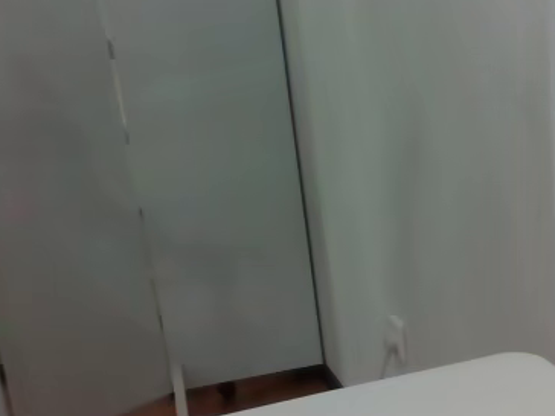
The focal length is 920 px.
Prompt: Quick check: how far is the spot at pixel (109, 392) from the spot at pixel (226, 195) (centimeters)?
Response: Somewhere around 54.7 cm.

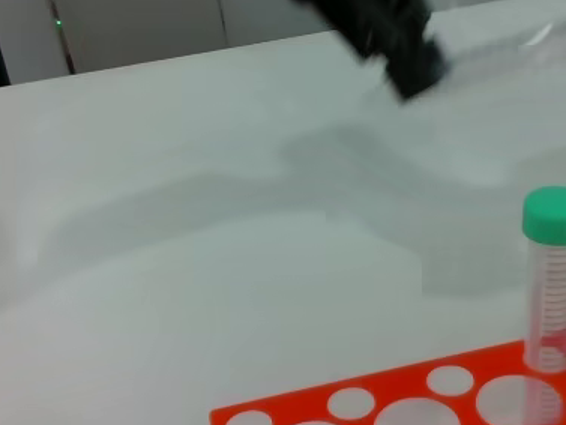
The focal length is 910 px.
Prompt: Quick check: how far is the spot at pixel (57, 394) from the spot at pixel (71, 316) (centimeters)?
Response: Somewhere around 6.0 cm.

